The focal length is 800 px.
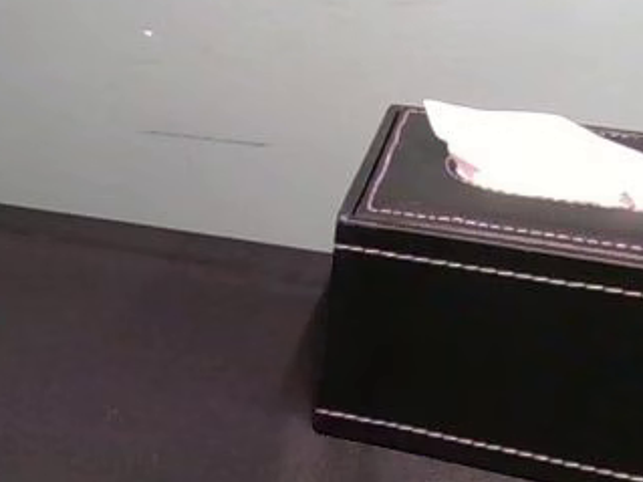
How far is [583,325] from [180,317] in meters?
0.19

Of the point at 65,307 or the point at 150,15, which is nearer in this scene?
the point at 65,307

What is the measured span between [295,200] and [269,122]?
7.5cm

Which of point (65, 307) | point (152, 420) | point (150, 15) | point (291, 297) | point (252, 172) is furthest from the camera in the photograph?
point (252, 172)

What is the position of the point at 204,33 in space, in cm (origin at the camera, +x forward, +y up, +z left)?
(67.6, 17.4, 10.0)

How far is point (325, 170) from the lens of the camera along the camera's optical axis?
2.322 ft

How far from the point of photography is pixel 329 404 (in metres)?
0.31

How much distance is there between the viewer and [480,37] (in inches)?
25.05

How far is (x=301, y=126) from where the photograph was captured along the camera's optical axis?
694mm

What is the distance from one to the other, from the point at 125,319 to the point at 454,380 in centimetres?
16.4

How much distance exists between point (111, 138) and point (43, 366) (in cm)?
43.3

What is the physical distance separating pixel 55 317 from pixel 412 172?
0.18m

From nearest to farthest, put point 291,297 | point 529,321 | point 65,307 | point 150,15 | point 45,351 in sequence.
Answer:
point 529,321, point 45,351, point 65,307, point 291,297, point 150,15

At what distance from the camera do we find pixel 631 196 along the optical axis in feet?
0.99

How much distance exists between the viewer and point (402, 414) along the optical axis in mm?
303

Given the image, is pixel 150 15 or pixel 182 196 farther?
pixel 182 196

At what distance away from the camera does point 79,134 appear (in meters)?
0.74

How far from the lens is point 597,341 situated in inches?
10.71

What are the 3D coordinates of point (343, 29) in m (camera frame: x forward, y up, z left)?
(0.653, 0.167, -0.015)

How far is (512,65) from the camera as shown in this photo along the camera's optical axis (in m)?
0.64

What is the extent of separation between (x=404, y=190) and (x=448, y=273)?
0.126ft

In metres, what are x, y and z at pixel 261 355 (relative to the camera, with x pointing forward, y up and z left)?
(0.358, -0.052, 0.028)

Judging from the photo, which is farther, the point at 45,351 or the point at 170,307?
the point at 170,307
